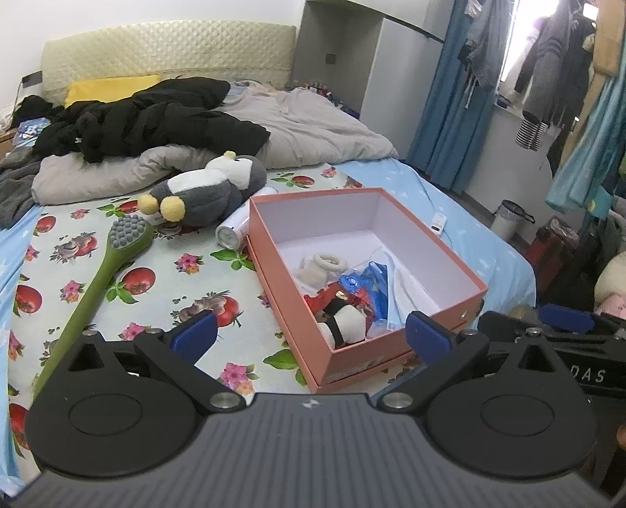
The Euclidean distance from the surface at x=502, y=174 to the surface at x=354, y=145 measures 1.76 metres.
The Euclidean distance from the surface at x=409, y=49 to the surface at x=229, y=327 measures 2.35 metres.
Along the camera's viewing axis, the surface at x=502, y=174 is 2.03 metres out.
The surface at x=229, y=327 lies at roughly 0.45 metres from the camera.
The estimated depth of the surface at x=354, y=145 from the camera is 1.04 metres.
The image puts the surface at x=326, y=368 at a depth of 0.32 metres.
